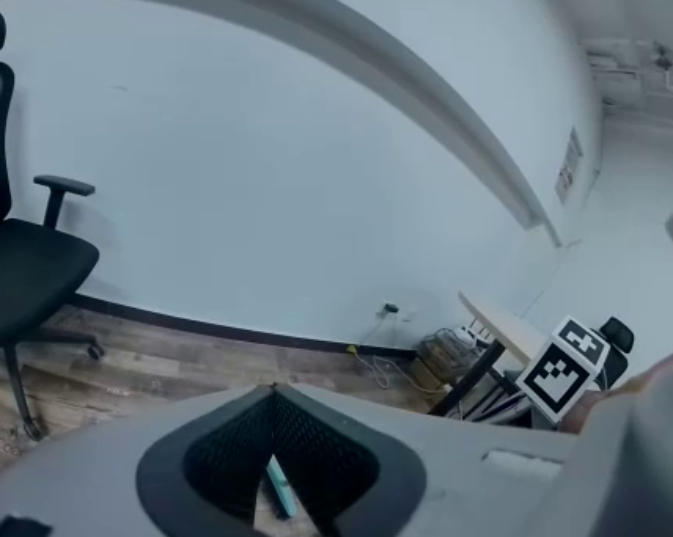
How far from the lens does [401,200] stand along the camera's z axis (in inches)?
45.47

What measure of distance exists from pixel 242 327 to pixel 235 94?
105.5 cm

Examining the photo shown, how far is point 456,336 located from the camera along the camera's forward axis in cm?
177.4

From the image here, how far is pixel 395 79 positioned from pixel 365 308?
45.95 inches

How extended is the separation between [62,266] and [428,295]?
6.093 ft

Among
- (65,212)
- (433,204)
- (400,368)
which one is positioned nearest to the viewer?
(65,212)

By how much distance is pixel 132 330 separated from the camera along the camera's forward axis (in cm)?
81.0

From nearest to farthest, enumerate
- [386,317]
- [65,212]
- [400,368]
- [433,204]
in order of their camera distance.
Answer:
[65,212], [433,204], [386,317], [400,368]

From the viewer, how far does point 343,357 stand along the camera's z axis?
4.919ft

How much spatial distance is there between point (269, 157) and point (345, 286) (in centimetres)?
74.5

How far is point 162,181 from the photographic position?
68.3cm

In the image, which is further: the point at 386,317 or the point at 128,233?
the point at 386,317

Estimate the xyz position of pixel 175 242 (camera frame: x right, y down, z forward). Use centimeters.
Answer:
(-64.1, -10.7, 80.5)

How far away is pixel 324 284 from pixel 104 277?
3.469 ft

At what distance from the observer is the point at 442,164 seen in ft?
3.791

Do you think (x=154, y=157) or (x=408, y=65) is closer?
(x=154, y=157)

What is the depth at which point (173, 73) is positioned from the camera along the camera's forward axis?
0.532m

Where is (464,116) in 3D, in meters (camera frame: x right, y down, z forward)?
(0.649, -0.710, 1.019)

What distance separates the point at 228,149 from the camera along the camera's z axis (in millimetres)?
740

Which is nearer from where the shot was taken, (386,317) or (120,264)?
(120,264)

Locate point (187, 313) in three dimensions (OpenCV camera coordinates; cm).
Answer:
(-70.0, 22.3, 97.7)

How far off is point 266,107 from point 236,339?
3.589ft

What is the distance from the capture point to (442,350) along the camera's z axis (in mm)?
1724
